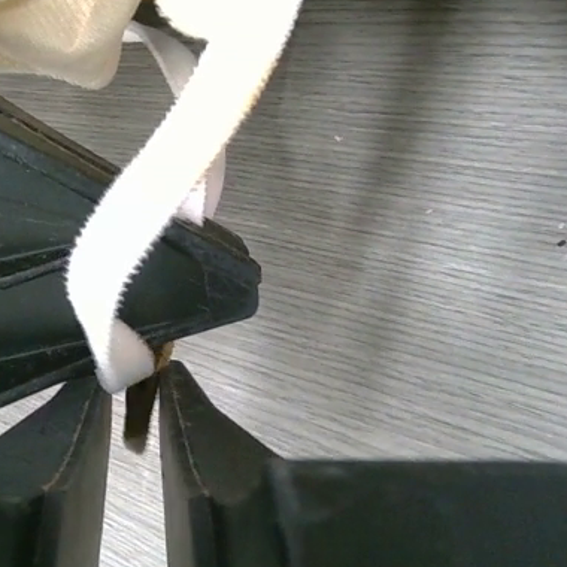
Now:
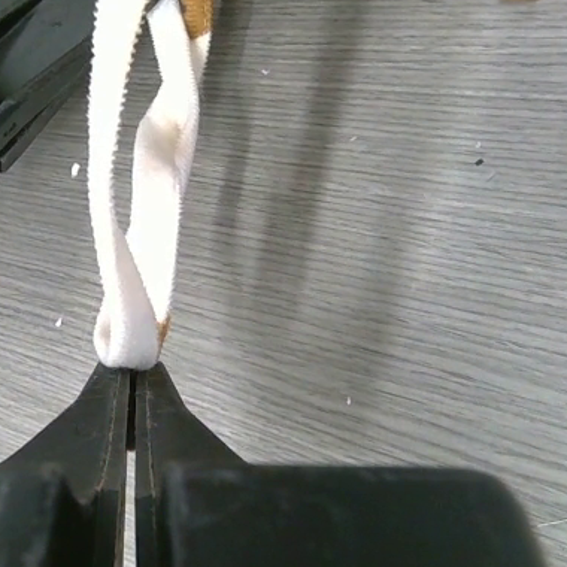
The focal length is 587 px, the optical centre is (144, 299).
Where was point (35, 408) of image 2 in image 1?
hidden
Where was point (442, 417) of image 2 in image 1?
hidden
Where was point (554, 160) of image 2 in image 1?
out of view
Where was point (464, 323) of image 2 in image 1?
[541, 401]
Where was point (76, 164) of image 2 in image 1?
hidden
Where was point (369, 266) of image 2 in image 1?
[442, 338]
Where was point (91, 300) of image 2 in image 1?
hidden
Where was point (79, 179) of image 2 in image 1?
hidden
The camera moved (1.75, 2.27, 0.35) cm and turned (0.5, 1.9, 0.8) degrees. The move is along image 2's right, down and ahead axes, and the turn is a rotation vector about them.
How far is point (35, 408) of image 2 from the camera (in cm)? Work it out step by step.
Match in image 1: hidden, so can't triangulate
Depth ≈ 24.8 cm
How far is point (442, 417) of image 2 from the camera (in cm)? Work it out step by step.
Match in image 1: hidden, so can't triangulate
Depth ≈ 17.1 cm
